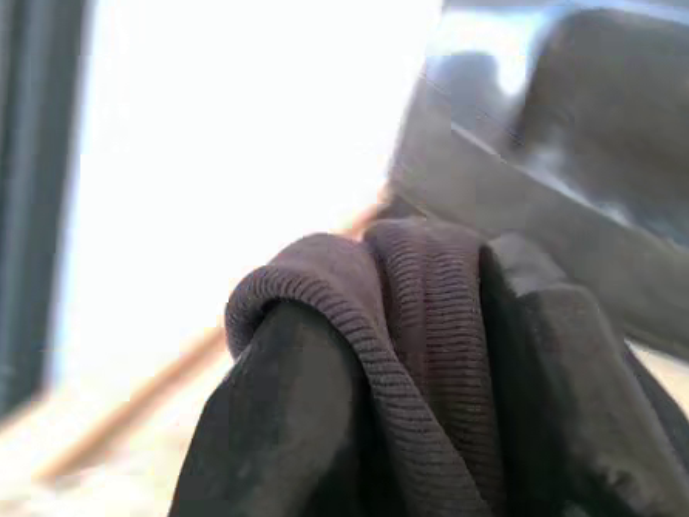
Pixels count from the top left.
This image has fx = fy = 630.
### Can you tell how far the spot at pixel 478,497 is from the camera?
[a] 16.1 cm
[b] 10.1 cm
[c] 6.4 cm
c

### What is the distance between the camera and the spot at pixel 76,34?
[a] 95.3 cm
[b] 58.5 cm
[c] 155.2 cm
b

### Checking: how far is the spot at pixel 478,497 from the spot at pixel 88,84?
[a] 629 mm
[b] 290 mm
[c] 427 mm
a

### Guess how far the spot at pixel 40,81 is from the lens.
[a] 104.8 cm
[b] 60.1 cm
b

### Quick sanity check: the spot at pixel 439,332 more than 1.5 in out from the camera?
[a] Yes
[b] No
a

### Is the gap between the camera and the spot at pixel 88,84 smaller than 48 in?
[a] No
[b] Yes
b

